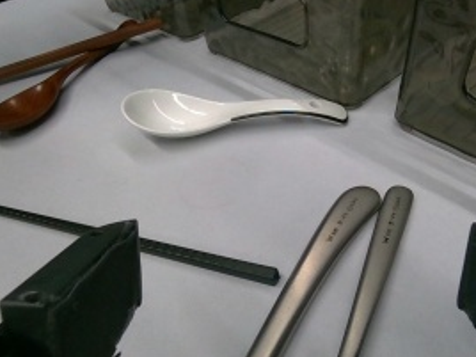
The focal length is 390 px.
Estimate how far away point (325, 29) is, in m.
0.210
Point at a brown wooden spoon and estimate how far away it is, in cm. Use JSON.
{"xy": [25, 103], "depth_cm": 27.0}
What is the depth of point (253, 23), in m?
0.253
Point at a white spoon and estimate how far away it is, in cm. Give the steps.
Pixel: (196, 111)
Edges: (123, 113), (347, 113)
Size in the image = 347 - 123 = 224 px
Physical size ≈ 13.3 cm
Depth = focal length × physical size / size in the image = 390 × 13.3 / 224 = 23.2 cm
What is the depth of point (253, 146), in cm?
22.5
